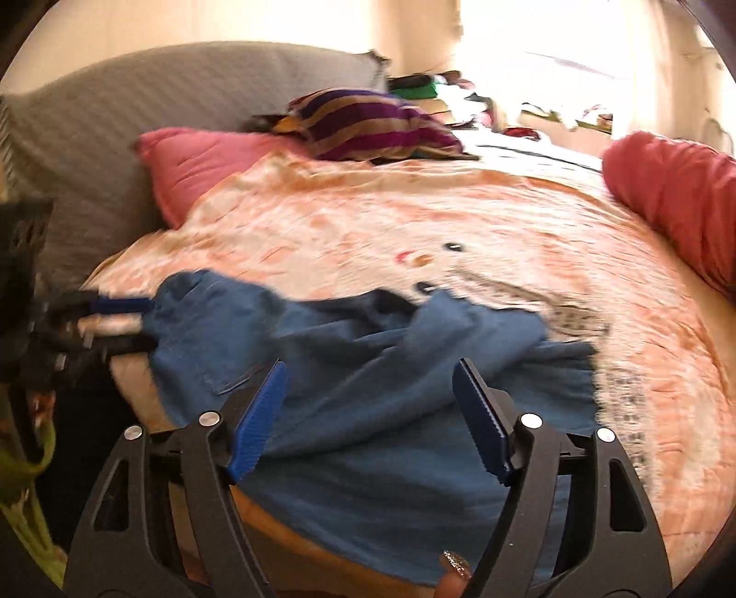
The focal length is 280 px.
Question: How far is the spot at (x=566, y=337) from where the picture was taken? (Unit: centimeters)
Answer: Estimated at 22.3 centimeters.

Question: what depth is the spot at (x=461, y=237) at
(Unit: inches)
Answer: Roughly 16.3 inches.

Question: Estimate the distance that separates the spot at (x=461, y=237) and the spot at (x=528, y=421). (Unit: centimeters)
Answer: roughly 38.1 centimeters

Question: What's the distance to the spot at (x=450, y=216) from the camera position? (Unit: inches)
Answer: That's 18.9 inches.

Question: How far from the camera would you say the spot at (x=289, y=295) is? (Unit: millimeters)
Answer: Around 330 millimeters.

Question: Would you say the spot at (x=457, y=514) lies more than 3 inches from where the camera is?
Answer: yes

